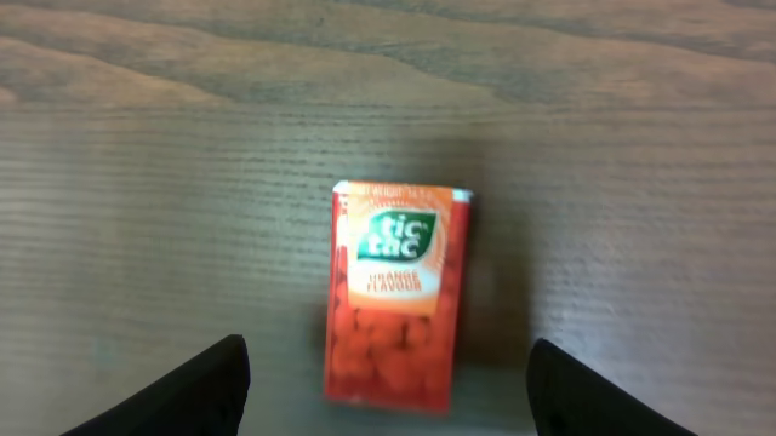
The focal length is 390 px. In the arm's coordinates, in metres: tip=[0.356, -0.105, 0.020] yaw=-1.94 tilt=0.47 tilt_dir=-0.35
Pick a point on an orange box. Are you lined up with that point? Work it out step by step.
Orange box: pixel (394, 297)
Spot straight below the gripper: (384, 345)
Offset right in the picture ≈ 0.002 m
Offset up in the picture ≈ 0.014 m
Picture right, in the arm's axes = (cos(yaw), sin(yaw)) = (cos(-1.94), sin(-1.94)) = (-0.361, -0.933)
Picture up, in the arm's axes = (-sin(yaw), cos(yaw)) = (0.933, -0.361)
Move = offset right × picture right + offset up × picture up = 0.002 × (-0.361, -0.933) + 0.014 × (0.933, -0.361) = (0.012, -0.007) m
New position = tip + move = (0.356, -0.105) + (0.012, -0.007) = (0.368, -0.112) m
Distance to move = √(0.012² + (-0.007)²) = 0.014 m
Lined up (within 0.02 m)? 0.014 < 0.02, so yes
